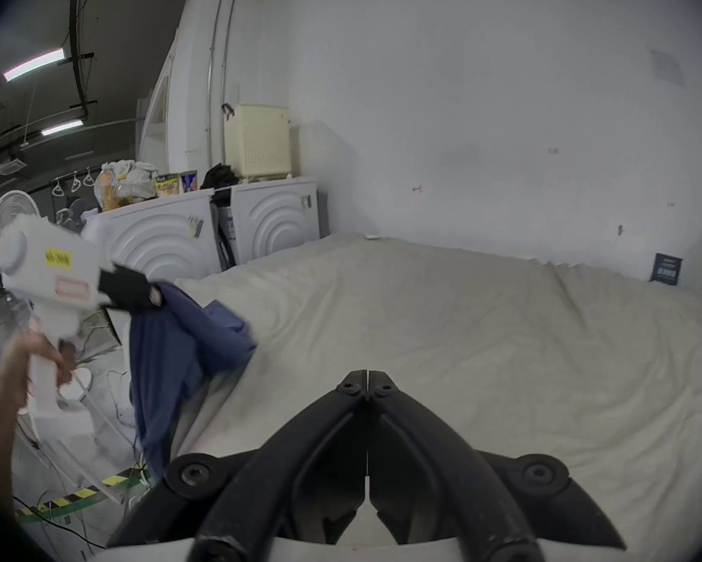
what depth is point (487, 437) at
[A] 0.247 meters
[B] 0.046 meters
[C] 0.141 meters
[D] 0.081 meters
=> A
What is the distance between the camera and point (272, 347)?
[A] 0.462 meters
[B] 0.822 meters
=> A
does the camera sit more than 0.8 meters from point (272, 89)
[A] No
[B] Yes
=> B
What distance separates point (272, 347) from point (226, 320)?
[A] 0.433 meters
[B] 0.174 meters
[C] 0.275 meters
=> B
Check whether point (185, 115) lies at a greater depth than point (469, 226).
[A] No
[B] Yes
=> B
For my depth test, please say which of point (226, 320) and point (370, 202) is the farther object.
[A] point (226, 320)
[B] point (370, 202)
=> B
